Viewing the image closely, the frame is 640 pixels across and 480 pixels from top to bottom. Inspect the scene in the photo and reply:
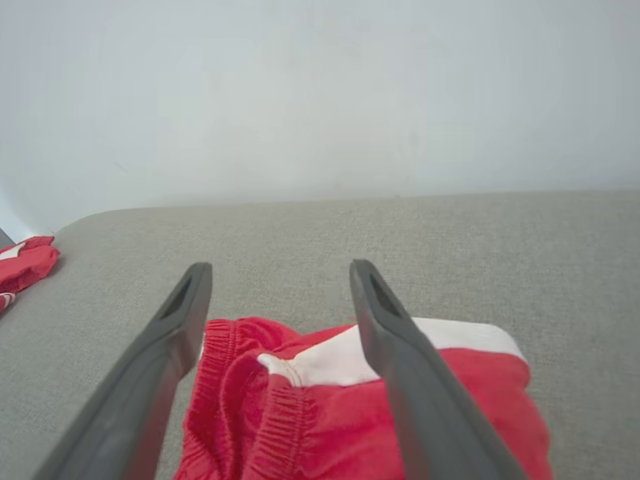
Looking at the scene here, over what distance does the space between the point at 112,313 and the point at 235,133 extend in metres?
0.35

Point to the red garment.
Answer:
[293, 432]

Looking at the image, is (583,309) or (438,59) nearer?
(583,309)

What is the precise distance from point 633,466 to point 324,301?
7.17 inches

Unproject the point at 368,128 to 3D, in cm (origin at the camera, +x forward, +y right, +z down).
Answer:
(48.4, 6.4, -15.3)

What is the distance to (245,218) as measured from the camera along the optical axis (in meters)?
0.41

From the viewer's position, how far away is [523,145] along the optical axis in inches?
17.26

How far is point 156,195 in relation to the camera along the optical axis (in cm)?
69.7

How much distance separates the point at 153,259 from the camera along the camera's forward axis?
1.208 feet

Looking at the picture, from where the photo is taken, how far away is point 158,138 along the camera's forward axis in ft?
1.98

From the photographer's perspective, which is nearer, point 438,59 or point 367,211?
point 367,211

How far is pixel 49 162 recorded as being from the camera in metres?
0.74

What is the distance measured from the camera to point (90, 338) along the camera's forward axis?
0.29m

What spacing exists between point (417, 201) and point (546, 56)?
0.21m

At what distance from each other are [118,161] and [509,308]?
72.4 centimetres

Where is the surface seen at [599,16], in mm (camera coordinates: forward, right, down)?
(348, 270, -216)

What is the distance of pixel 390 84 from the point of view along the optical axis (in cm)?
44.2

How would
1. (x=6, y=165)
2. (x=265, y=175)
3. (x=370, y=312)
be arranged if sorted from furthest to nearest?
(x=6, y=165)
(x=265, y=175)
(x=370, y=312)
